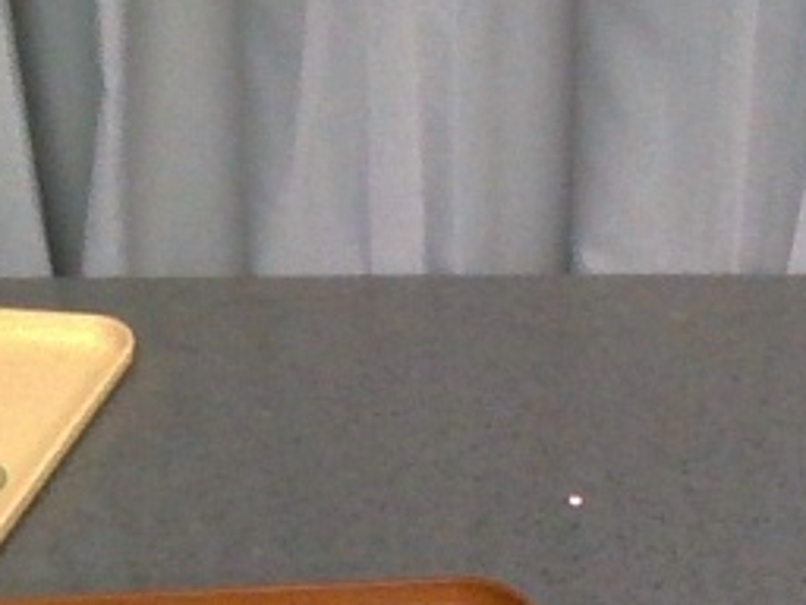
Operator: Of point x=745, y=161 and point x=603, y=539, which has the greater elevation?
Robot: point x=745, y=161
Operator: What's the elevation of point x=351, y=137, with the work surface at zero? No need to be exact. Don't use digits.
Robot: eighty-eight millimetres
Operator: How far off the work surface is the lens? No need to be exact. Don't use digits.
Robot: three hundred ten millimetres
